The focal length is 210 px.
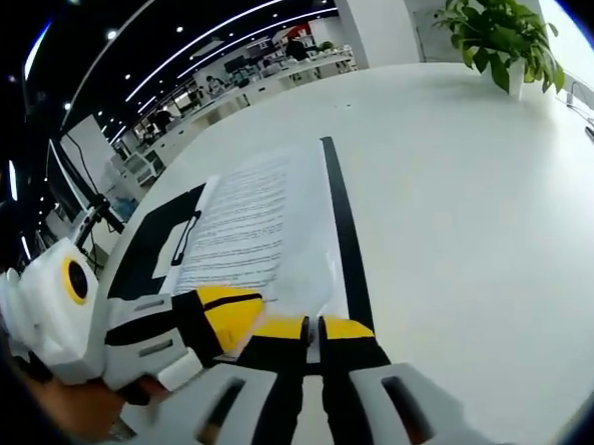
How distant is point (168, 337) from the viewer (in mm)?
102

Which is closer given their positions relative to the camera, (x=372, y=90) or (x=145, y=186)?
(x=372, y=90)

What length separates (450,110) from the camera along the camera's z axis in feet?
0.889

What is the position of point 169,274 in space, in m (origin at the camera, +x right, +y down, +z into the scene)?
(-0.162, 0.065, 0.227)

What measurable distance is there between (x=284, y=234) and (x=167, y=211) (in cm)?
33.2

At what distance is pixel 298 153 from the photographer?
306 mm

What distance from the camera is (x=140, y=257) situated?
31.5 centimetres

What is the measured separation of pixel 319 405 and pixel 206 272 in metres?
0.162

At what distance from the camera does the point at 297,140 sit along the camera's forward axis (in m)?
0.362

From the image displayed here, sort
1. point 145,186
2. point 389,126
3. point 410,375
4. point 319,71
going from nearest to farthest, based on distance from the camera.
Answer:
1. point 410,375
2. point 389,126
3. point 145,186
4. point 319,71

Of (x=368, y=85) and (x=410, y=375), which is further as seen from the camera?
(x=368, y=85)

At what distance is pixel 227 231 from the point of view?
0.765ft

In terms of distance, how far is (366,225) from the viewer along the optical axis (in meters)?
0.180

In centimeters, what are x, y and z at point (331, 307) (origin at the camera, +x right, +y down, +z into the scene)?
(2.2, 5.7, 13.1)

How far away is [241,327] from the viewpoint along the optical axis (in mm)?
125

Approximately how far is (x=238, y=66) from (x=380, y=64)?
4.097m

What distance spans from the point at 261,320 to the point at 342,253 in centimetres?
8.2

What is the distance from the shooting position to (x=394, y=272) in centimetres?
14.0

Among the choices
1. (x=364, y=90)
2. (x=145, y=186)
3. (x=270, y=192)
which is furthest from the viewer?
(x=145, y=186)

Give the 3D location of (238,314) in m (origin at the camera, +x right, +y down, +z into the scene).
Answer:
(-0.040, 0.063, 0.132)

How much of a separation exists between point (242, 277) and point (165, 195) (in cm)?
44.1

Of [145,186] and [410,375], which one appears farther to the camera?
[145,186]

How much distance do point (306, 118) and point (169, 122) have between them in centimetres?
475.9
